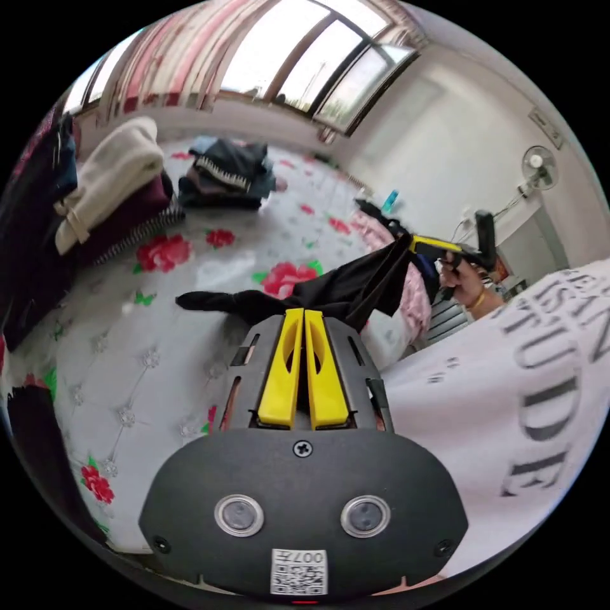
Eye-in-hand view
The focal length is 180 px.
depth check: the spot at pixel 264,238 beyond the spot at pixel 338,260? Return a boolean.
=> false
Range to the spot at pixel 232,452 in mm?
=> 43 millimeters
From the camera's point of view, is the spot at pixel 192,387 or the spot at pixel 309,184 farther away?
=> the spot at pixel 309,184
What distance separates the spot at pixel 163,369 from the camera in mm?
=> 233 millimeters
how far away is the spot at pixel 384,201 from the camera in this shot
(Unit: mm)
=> 1573 millimeters
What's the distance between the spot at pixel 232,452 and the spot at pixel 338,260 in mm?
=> 634 millimeters
